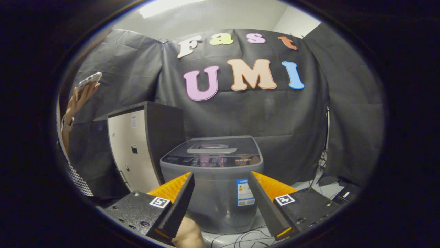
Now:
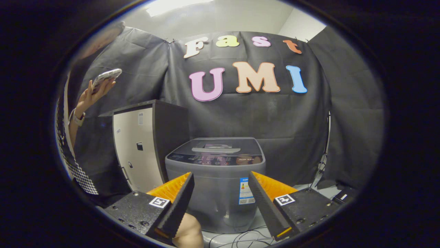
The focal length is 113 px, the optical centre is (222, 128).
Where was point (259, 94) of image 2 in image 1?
[255, 91]
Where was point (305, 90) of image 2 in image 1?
[302, 86]
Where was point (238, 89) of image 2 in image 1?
[233, 87]
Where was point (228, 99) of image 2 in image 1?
[223, 97]
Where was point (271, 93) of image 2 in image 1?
[267, 90]
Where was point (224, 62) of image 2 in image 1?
[218, 60]
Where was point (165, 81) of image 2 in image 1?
[159, 82]
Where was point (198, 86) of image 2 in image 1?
[193, 85]
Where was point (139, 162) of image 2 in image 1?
[135, 166]
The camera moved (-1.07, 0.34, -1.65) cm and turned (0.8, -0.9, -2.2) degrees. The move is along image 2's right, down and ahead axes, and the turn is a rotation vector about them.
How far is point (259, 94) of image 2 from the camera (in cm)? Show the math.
In image 1: (255, 91)
Lens distortion: too large to triangulate
Estimated depth: about 73.8 cm
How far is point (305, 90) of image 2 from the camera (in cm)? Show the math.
In image 1: (302, 86)
Lens distortion: too large to triangulate
Estimated depth: about 67.8 cm
